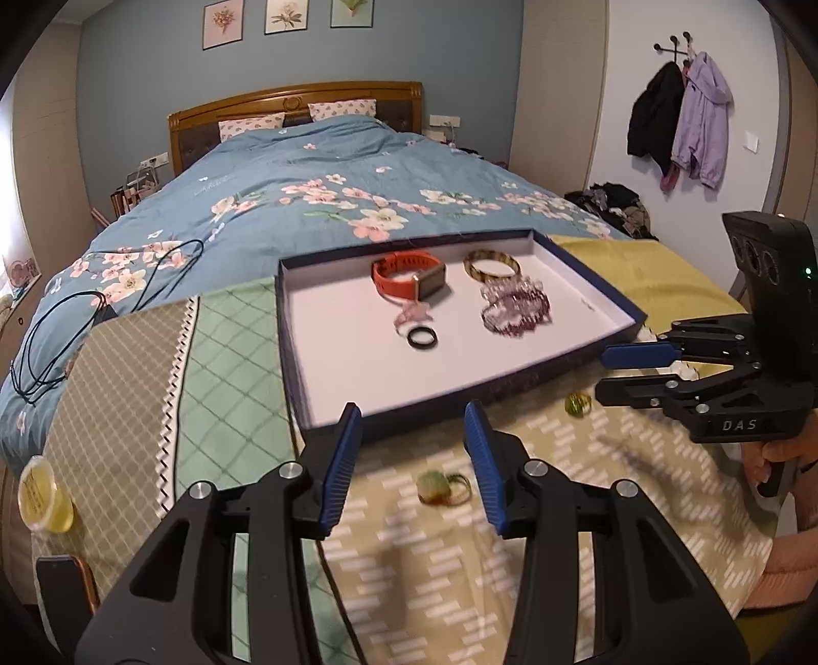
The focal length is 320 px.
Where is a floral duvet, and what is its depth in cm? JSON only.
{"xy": [271, 195], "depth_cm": 62.8}
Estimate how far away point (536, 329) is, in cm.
25.5
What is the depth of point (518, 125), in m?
2.127
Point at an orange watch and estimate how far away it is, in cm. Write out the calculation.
Position in the image: (430, 278)
Endpoints: (371, 275), (445, 275)
Size in the image = 445 - 371 = 74 px
True size ≈ 6.5 cm
Distance from the camera = focal length × true size / size in the image = 320 × 6.5 / 74 = 28.1 cm
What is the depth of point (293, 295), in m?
0.272
